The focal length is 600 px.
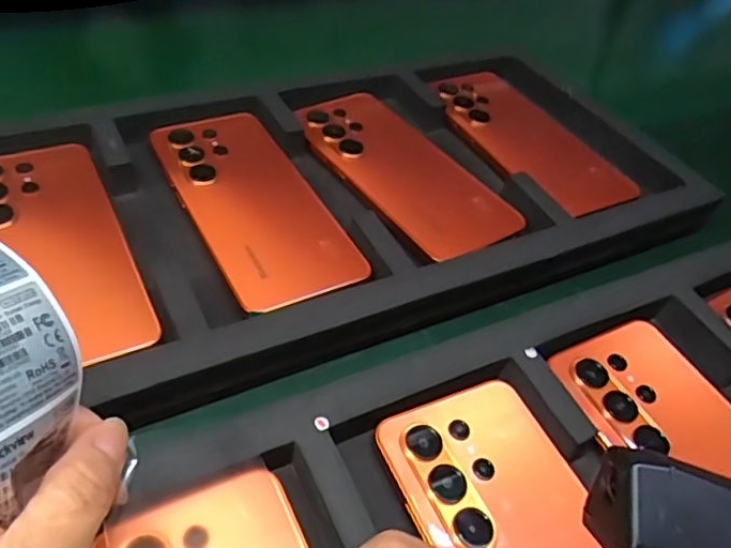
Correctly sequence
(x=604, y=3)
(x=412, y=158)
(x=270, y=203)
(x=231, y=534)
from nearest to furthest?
(x=231, y=534) < (x=270, y=203) < (x=412, y=158) < (x=604, y=3)

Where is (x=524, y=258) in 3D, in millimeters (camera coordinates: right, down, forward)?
(90, -9, 348)

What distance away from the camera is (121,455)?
186 mm

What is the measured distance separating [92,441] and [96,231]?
0.173 m

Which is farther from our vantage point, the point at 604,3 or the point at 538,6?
the point at 538,6

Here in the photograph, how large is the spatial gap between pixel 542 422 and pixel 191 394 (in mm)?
164

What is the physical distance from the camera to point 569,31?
175.6 cm

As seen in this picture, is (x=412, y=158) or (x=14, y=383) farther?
(x=412, y=158)

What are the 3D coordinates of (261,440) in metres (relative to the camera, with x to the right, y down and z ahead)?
(-0.044, 0.070, 0.251)

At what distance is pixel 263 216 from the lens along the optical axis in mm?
357

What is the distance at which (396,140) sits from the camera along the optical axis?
0.426 m

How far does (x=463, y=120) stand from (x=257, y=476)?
0.309 meters

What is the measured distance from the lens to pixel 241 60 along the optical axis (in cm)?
207.8

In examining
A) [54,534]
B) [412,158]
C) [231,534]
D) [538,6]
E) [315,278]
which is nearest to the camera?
[54,534]

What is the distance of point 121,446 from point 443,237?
22.7 centimetres

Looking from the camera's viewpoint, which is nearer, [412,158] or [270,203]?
[270,203]

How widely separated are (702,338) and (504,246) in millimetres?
115

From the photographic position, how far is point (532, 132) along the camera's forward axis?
0.461 metres

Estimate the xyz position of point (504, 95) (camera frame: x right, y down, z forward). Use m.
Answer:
(0.108, -0.140, 0.483)

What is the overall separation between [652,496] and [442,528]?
103mm

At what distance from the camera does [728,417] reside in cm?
31.8

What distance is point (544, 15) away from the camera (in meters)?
1.820

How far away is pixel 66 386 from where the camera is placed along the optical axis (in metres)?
0.174
